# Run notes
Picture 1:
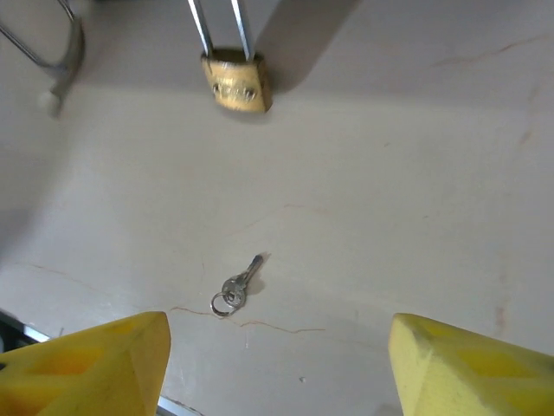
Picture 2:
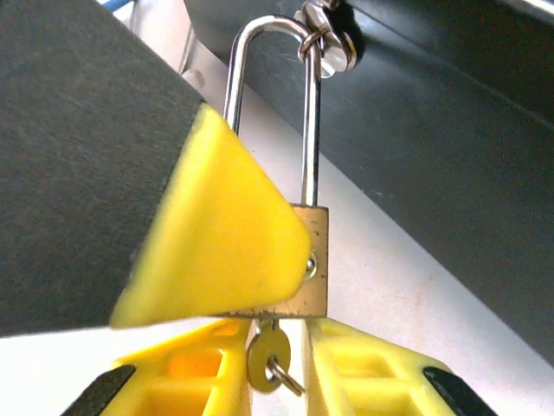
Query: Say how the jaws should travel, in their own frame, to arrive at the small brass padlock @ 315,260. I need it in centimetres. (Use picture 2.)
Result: right by 0.8 centimetres; up by 2.6 centimetres; back by 0.4 centimetres
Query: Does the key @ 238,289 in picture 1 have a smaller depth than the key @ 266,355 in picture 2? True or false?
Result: false
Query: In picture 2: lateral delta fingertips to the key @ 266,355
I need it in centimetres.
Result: left by 0.3 centimetres
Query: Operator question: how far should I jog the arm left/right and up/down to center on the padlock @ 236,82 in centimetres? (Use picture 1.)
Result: left by 2.0 centimetres; up by 5.4 centimetres
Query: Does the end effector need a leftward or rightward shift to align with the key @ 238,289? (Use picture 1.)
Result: left
